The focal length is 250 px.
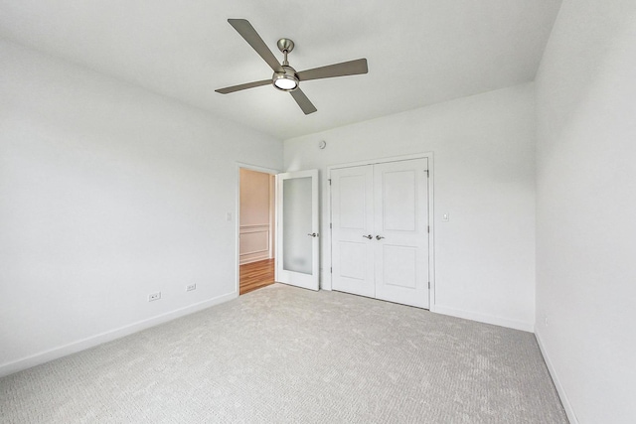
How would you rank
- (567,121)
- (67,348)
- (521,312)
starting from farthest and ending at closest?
(521,312)
(67,348)
(567,121)

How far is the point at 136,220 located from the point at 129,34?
69.9 inches

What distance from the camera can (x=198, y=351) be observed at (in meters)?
2.30

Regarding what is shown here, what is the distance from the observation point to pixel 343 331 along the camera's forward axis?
2688mm

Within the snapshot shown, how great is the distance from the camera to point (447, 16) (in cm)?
178

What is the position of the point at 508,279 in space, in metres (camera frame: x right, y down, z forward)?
(2.12, 0.75, 2.75)

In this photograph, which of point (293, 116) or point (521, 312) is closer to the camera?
point (521, 312)

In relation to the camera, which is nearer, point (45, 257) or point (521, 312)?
point (45, 257)

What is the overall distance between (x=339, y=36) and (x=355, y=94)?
3.30 ft

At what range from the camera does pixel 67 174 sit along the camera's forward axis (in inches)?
89.6

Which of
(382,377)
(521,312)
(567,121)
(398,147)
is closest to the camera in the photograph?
(567,121)

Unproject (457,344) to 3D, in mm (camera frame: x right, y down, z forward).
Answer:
(1359, 1286, 2408)

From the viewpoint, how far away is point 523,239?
2678mm

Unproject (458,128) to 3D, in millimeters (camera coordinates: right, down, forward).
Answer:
(1741, -1034, 3064)

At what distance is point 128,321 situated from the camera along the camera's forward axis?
2.67 meters

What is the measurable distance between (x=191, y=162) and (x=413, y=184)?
2.98 metres

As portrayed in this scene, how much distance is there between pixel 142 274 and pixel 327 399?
239 centimetres

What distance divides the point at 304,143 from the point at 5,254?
3.69 m

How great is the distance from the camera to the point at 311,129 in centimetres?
412

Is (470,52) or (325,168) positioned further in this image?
(325,168)

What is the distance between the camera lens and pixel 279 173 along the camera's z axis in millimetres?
4582

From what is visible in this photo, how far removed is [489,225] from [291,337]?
2.53m

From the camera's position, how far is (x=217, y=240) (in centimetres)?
357
